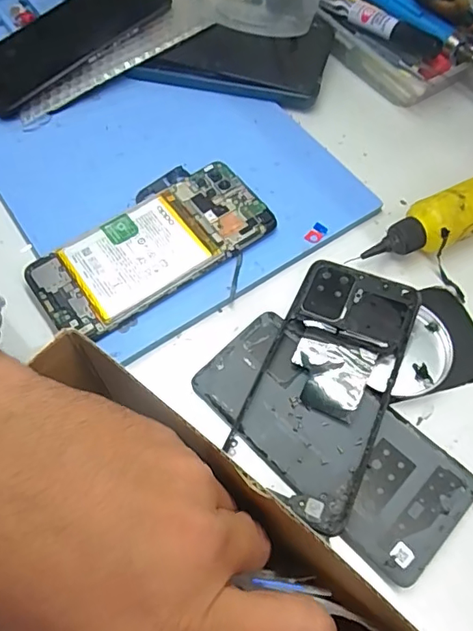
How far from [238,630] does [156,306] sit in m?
0.201

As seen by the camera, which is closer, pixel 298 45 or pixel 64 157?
pixel 64 157

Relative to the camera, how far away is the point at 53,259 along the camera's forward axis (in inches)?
12.43

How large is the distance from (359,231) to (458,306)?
8.4 centimetres

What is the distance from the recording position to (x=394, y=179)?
38.8 cm

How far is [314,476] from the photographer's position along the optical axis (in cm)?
27.3

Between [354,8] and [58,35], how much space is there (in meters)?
0.243

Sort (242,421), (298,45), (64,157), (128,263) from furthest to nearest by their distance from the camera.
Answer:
(298,45) > (64,157) > (128,263) > (242,421)

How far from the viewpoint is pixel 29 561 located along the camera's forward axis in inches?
5.40

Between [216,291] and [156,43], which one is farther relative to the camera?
[156,43]

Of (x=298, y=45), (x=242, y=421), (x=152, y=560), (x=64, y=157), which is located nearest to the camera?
(x=152, y=560)

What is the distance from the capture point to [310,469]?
0.901ft

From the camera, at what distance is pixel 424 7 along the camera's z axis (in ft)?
1.326

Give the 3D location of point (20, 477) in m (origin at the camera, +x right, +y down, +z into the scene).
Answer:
(-0.062, 0.047, 0.143)

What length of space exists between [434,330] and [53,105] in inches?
12.70

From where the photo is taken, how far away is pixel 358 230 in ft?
1.184

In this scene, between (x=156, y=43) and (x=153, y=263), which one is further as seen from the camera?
(x=156, y=43)

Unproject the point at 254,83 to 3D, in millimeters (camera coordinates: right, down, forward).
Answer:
(14, -189, 410)

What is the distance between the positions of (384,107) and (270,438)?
0.302 meters

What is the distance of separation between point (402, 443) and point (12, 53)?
0.412 meters

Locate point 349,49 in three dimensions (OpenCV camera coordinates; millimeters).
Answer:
(96, -227, 429)

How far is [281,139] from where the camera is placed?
38.9 centimetres

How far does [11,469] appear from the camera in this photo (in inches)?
5.63
